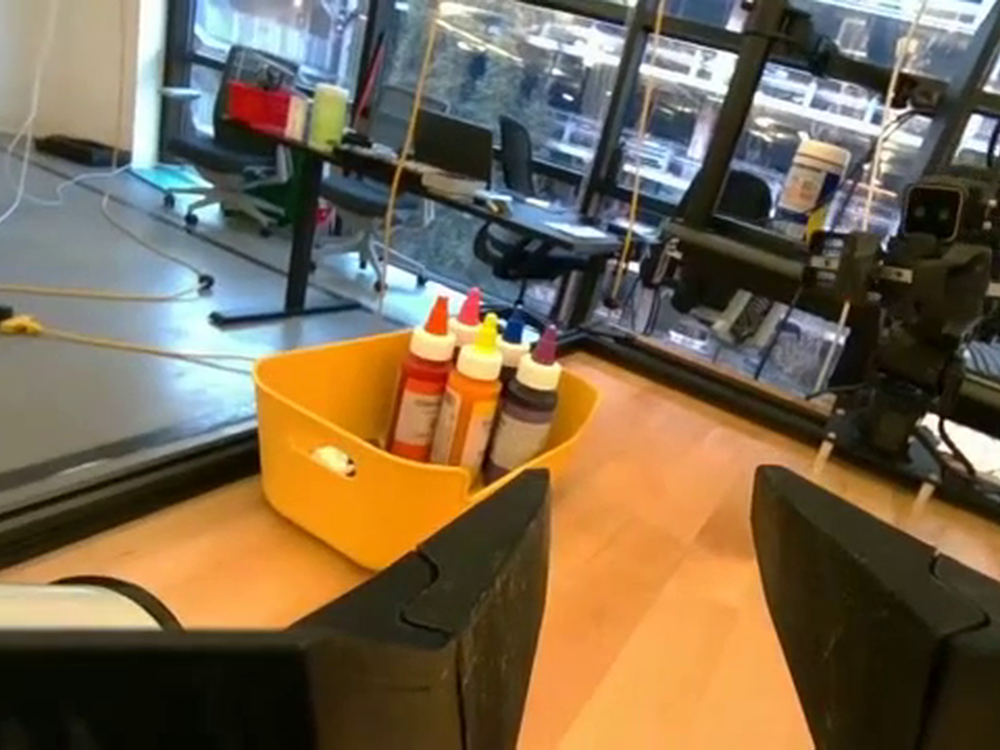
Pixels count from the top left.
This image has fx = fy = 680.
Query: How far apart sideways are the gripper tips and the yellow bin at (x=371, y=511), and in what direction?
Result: Left by 124 millimeters.
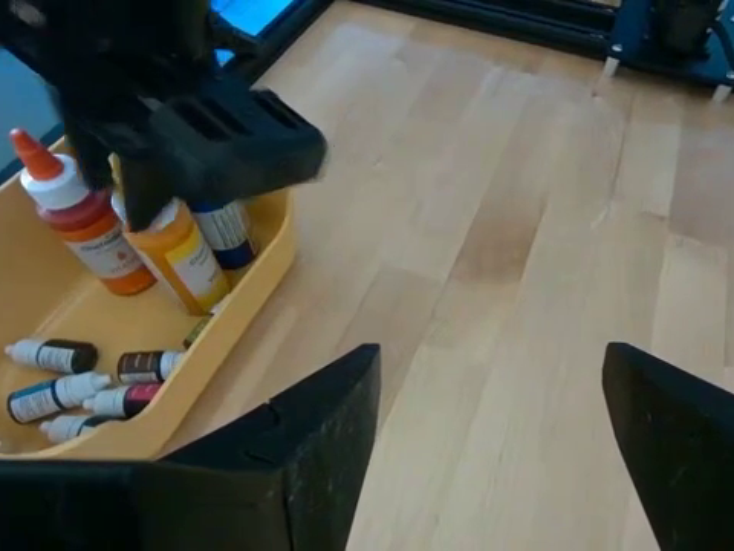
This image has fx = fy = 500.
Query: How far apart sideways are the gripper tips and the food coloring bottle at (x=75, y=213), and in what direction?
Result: Left by 202 millimeters.
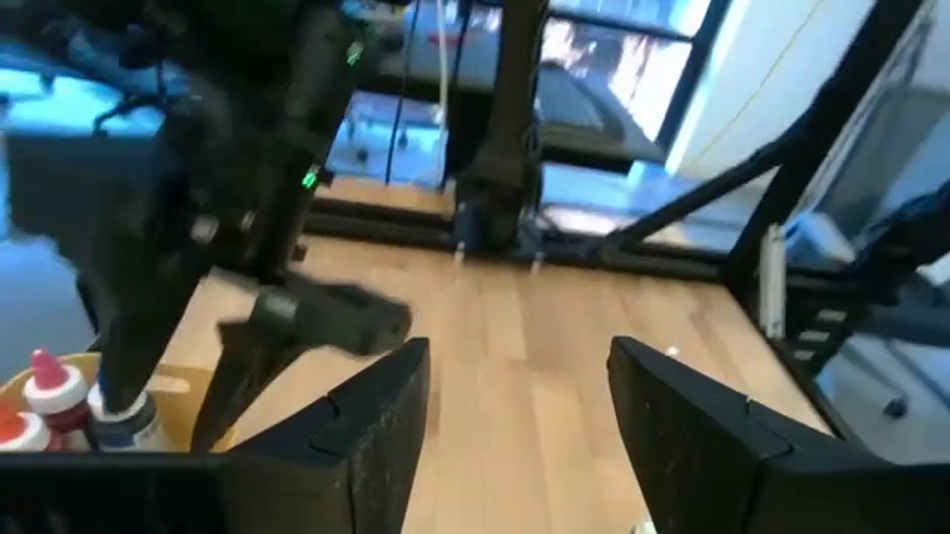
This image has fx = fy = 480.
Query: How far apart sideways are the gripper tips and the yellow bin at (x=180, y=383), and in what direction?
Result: Left by 229 millimeters.
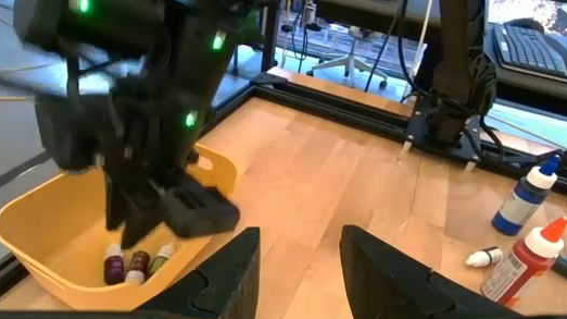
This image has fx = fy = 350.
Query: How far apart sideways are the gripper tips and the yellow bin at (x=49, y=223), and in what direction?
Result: Left by 228 millimeters.
